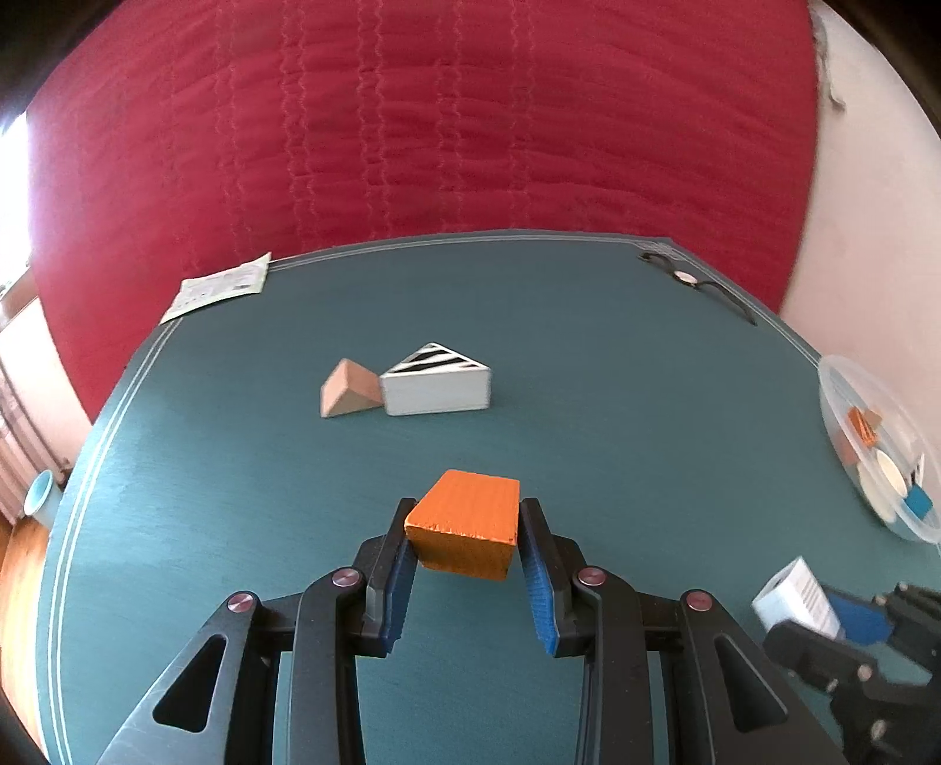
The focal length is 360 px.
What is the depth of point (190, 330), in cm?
29.2
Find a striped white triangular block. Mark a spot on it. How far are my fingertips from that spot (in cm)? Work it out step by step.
Where the fingertips would meet: at (472, 508), depth ≈ 13.1 cm
Striped white triangular block: at (439, 389), depth ≈ 19.8 cm
Forward = object depth - fingertip depth = 19.8 - 13.1 = 6.7 cm
Right of the fingertips ≈ -1.9 cm
Down from the fingertips ≈ -4.8 cm
Distance = √(forward² + right² + down²) = √(6.7² + (-1.9)² + (-4.8)²) = 8.5 cm
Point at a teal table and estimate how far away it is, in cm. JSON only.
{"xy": [589, 365], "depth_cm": 24.8}
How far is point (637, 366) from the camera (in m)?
0.25
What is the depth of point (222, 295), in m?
0.33
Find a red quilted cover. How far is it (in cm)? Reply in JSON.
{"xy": [412, 130], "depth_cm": 36.0}
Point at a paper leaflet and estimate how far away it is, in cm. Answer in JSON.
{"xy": [221, 287], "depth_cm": 34.6}
